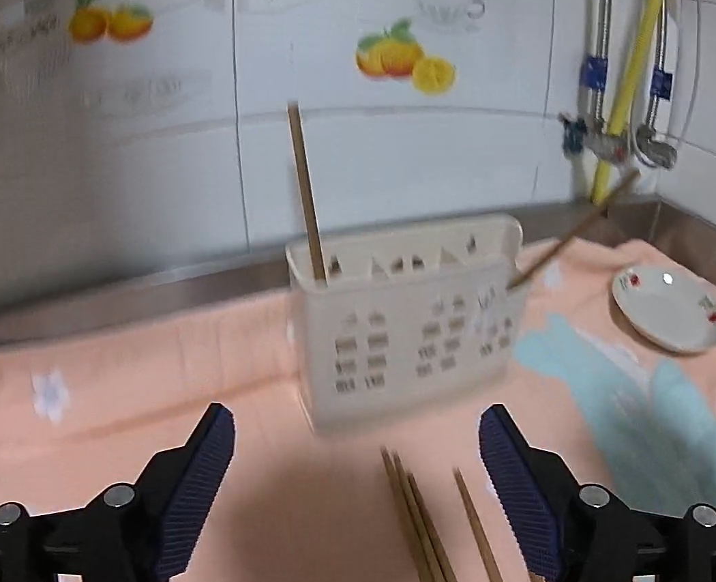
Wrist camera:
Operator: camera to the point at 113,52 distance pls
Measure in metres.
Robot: about 0.231 m
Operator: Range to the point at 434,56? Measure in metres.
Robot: about 0.332 m
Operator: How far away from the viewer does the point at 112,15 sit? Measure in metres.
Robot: about 0.215 m
